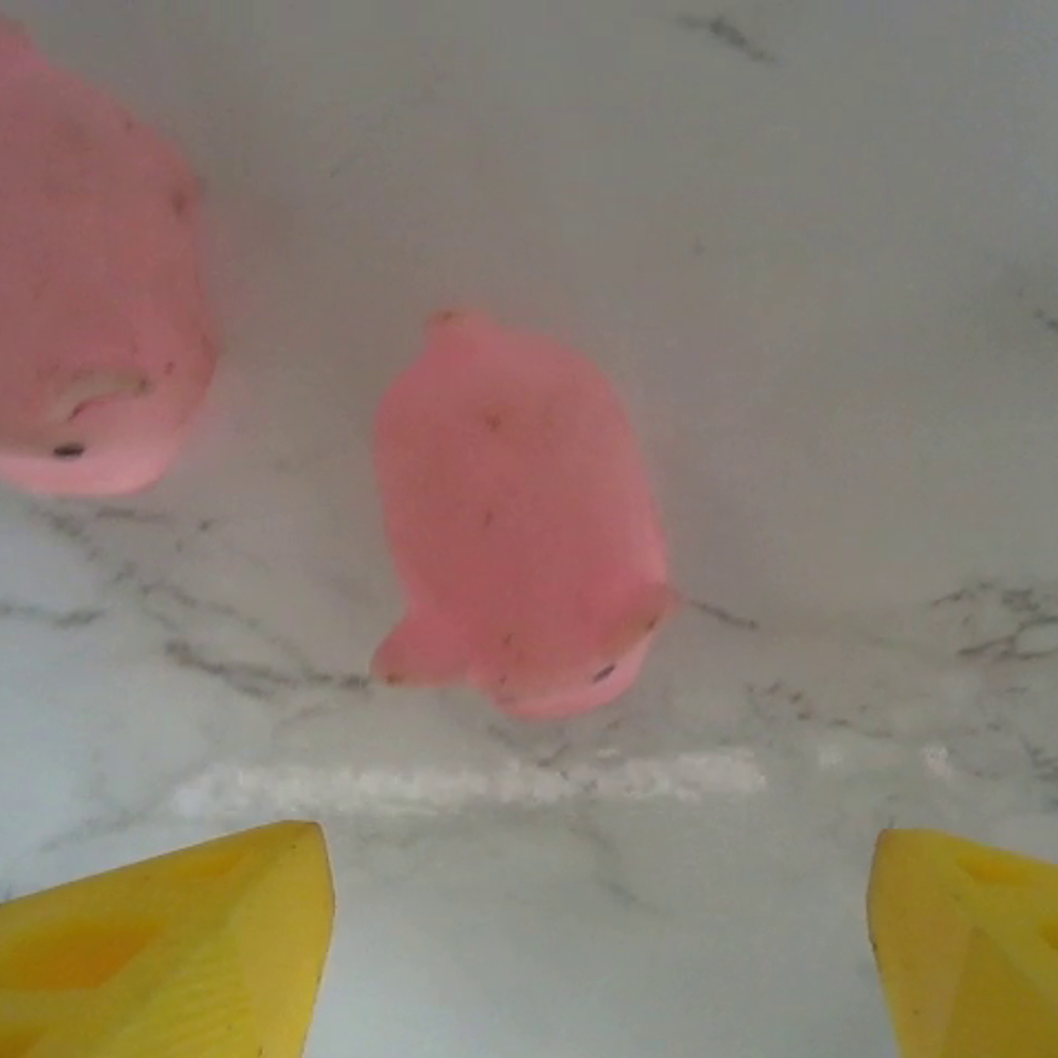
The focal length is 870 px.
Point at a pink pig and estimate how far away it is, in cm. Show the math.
Position in the image: (49, 307)
Edge pixels: (52, 69), (52, 492)
Apparent size = 492 - 69 = 423 px
Physical size ≈ 4.4 cm
Depth = focal length × physical size / apparent size = 870 × 4.4 / 423 = 9.0 cm
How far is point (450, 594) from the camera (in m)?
0.091
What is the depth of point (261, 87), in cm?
10.3
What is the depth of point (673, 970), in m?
0.131
